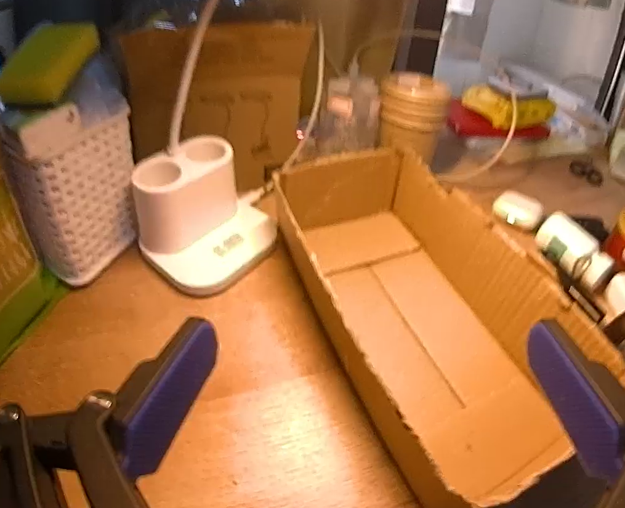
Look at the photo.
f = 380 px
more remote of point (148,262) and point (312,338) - point (148,262)
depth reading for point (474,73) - 206.8cm
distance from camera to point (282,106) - 32.6cm
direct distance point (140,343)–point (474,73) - 247.9cm
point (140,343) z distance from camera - 24.0cm
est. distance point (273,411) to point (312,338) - 6.1cm
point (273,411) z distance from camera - 21.3cm
